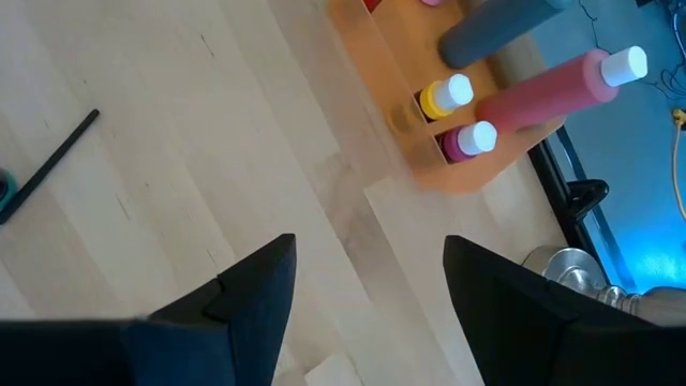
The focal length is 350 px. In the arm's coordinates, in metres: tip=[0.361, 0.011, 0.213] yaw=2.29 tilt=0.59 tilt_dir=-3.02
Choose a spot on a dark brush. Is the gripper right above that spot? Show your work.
Dark brush: at (54, 161)
Going straight down, the gripper lands at: (265, 237)
Offset right in the image ~ -0.163 m
Offset up in the image ~ 0.058 m
Image right, in the arm's axes = (cos(yaw), sin(yaw)) = (cos(2.29), sin(2.29)) = (-0.659, 0.752)
Image up, in the arm's axes = (-sin(yaw), cos(yaw)) = (-0.752, -0.659)
Move = offset right * image right + offset up * image up = -0.163 * (-0.659, 0.752) + 0.058 * (-0.752, -0.659) = (0.064, -0.161) m
Target = tip + move = (0.361, 0.011) + (0.064, -0.161) = (0.425, -0.150) m
Length of the move = sqrt(0.064**2 + (-0.161)**2) = 0.173 m
Lined up (within 0.02 m)? 0.173 >= 0.02, so no
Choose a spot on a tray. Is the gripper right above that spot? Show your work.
Tray: at (472, 177)
Going straight down, the gripper lands at: (265, 237)
Offset right in the image ~ 0.215 m
Offset up in the image ~ 0.064 m
Image right, in the arm's axes = (cos(yaw), sin(yaw)) = (cos(2.29), sin(2.29)) = (-0.659, 0.752)
Image up, in the arm's axes = (-sin(yaw), cos(yaw)) = (-0.752, -0.659)
Move = offset right * image right + offset up * image up = 0.215 * (-0.659, 0.752) + 0.064 * (-0.752, -0.659) = (-0.190, 0.120) m
Target = tip + move = (0.361, 0.011) + (-0.190, 0.120) = (0.171, 0.131) m
Length of the move = sqrt((-0.190)**2 + 0.120**2) = 0.225 m
Lined up (within 0.02 m)? 0.225 >= 0.02, so no
